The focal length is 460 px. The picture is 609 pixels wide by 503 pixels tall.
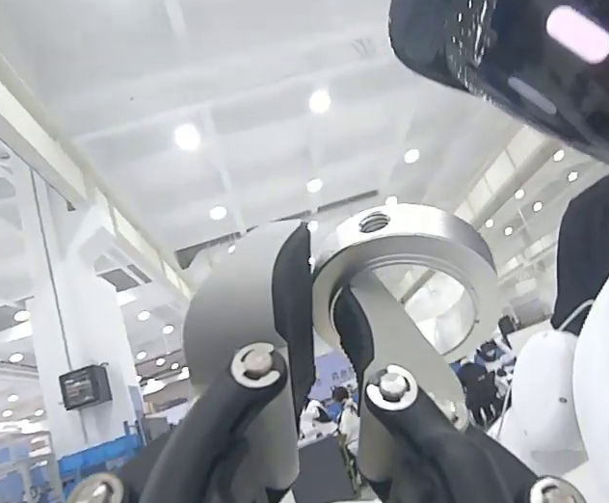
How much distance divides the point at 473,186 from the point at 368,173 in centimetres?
228.5

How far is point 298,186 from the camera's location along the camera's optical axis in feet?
25.188

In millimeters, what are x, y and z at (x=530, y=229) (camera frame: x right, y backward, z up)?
(4140, -8235, 402)

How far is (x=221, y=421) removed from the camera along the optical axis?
0.080m

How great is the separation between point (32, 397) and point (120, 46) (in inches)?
206.73

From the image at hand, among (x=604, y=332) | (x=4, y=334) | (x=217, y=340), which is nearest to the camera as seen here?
(x=217, y=340)

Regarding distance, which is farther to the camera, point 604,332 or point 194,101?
point 194,101

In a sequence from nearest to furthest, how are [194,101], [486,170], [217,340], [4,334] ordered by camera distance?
[217,340] → [194,101] → [4,334] → [486,170]

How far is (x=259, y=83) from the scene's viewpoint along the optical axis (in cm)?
562.8

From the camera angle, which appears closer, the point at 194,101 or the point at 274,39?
the point at 274,39

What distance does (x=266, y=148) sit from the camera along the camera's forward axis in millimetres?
6727

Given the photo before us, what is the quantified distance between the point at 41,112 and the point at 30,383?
4124 mm

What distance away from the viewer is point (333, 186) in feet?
25.972

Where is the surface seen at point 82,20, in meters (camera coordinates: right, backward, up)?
(-2.109, -4.460, 2.191)

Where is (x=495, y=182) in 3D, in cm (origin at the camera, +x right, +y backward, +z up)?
(349.4, -828.5, 126.1)

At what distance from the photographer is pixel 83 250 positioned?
617.1 cm

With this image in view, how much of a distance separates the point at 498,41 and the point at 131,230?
7.400m

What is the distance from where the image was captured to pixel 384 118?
6.800 metres

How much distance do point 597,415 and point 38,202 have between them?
21.467 ft

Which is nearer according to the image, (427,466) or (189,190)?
(427,466)

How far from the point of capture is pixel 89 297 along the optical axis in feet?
20.512

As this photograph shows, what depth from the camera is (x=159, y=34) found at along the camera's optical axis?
15.679 feet

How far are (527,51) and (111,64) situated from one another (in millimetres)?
5456
